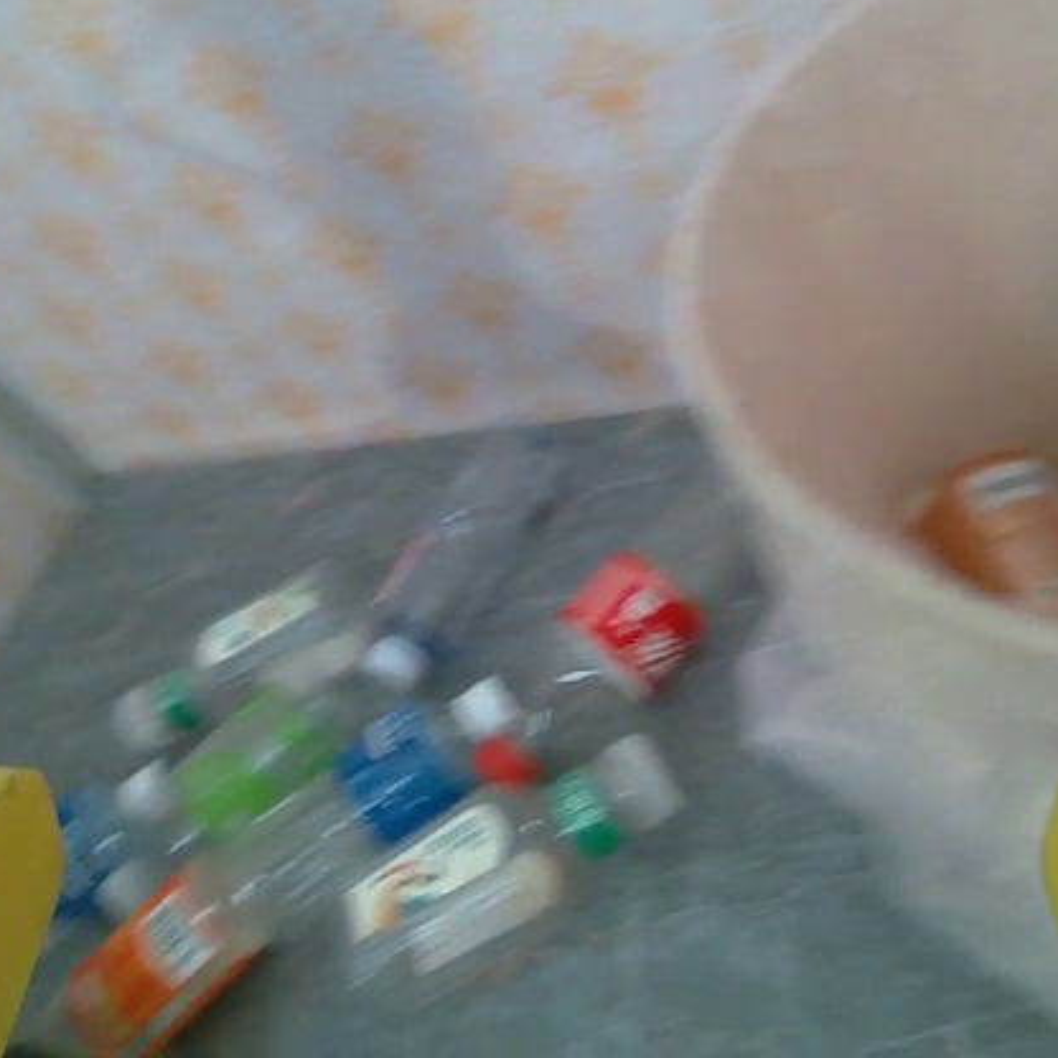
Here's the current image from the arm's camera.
If this photo were printed and then turned round through a half circle, which side would the bin at (947, 232) be on, left or right?
=> left
To get the bin at (947, 232) more centred, should the arm rotate the camera a bit left?
=> no
